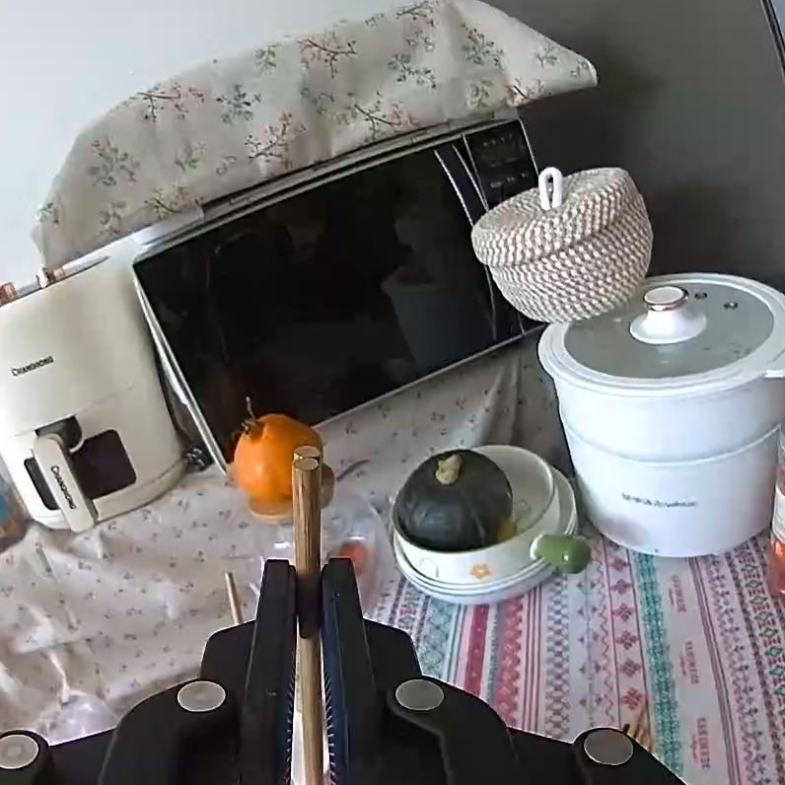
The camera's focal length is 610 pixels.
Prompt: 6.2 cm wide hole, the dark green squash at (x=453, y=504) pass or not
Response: No.

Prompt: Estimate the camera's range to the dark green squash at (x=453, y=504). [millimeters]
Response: About 489 mm.

